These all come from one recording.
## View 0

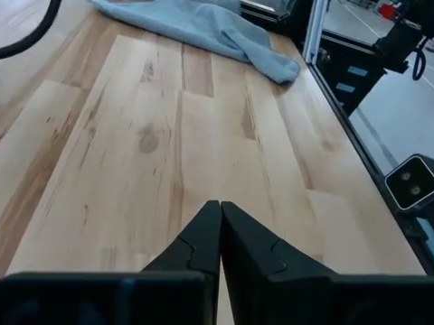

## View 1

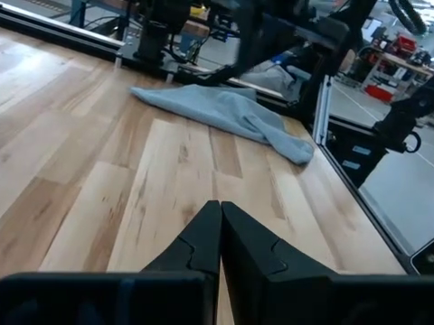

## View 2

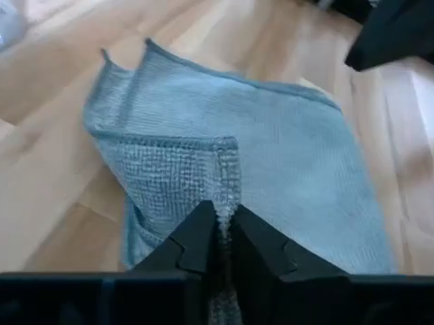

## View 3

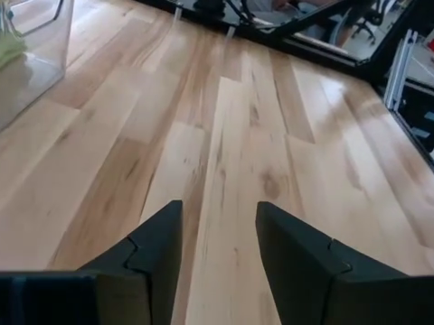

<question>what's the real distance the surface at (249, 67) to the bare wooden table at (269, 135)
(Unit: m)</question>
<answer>Looks like 0.187m.</answer>
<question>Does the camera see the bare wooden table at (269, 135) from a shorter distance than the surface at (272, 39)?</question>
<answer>yes</answer>
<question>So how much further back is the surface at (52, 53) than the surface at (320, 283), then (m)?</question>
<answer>I'd say 0.260m.</answer>
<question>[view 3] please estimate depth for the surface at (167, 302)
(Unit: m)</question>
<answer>Around 0.077m.</answer>
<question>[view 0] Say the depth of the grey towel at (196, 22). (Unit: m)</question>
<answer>Depth: 0.464m.</answer>
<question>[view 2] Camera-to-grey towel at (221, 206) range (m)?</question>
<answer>I'd say 0.101m.</answer>
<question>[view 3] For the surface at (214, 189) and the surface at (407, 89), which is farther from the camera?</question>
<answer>It would be the surface at (407, 89).</answer>
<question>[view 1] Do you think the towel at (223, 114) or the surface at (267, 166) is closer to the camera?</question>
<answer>The surface at (267, 166) is the nearer one.</answer>
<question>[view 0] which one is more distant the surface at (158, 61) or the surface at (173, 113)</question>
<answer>My answer is the surface at (158, 61).</answer>
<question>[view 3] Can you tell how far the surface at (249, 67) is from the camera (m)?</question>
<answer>Somewhere near 0.493m.</answer>
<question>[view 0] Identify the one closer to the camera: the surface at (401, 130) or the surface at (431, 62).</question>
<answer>Should be the surface at (401, 130).</answer>
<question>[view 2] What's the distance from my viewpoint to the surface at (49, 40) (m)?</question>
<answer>Estimated at 0.176m.</answer>
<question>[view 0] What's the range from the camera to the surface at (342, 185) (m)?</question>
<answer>0.312m from the camera.</answer>
